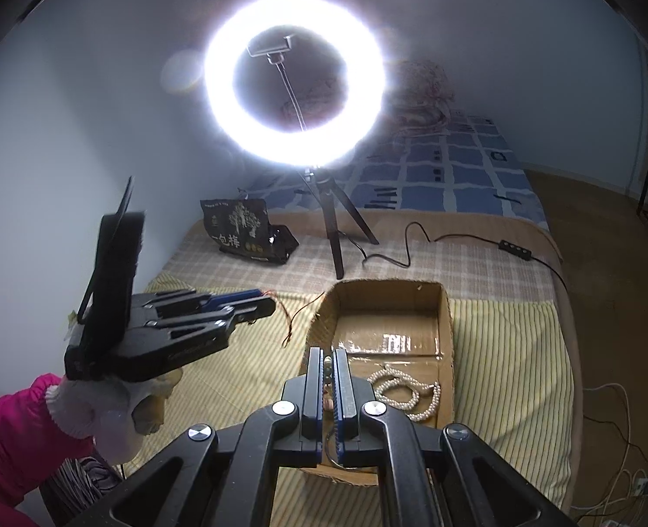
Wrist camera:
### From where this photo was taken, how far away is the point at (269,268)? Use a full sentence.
The photo places the point at (269,268) at a depth of 56.8 cm.

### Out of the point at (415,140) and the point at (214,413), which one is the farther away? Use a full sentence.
Between the point at (415,140) and the point at (214,413), the more distant from the lens is the point at (415,140).

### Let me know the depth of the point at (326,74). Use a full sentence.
Looking through the camera, the point at (326,74) is about 99.1 cm away.

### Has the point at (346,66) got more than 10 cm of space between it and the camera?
Yes

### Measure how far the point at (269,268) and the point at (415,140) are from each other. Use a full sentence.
Measured point to point, the point at (269,268) and the point at (415,140) are 82.1 cm apart.

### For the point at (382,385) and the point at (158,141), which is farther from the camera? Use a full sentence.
Comparing the point at (382,385) with the point at (158,141), the object at greater depth is the point at (158,141).

